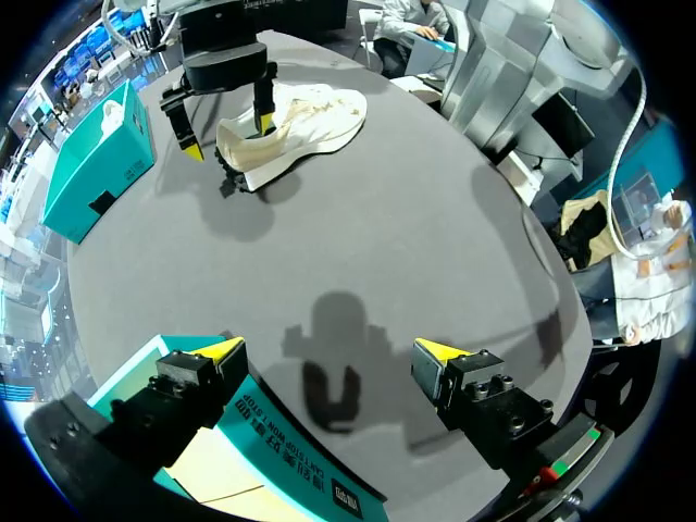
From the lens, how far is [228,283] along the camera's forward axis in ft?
0.967

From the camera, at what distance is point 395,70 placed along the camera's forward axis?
3.431 ft

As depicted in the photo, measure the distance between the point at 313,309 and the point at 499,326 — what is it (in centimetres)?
30.4

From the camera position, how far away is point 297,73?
0.457 m

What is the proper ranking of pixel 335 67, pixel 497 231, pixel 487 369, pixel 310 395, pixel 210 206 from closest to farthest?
pixel 487 369 < pixel 310 395 < pixel 210 206 < pixel 497 231 < pixel 335 67

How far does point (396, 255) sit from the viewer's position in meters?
0.326

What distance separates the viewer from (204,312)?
279 mm

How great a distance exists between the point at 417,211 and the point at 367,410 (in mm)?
306

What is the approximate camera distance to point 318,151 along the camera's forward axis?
0.361m

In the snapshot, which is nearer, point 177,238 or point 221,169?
point 177,238

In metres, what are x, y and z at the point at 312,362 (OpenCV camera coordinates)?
(-0.035, 0.133, 0.273)

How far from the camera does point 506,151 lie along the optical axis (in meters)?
0.753

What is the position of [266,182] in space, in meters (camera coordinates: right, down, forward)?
(-0.118, -0.125, 0.347)

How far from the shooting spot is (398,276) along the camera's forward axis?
0.316 m

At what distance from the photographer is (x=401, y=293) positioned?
31.0 centimetres

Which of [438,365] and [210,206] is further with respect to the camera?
[210,206]

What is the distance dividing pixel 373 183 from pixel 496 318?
1.002 feet

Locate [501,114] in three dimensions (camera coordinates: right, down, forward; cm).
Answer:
(55.6, -49.5, 52.1)

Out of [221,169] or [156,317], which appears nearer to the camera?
[156,317]

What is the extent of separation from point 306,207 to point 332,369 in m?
0.233

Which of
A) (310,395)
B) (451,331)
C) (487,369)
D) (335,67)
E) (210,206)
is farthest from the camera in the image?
(335,67)

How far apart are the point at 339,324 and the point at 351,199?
0.612 ft

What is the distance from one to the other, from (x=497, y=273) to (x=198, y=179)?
0.553m
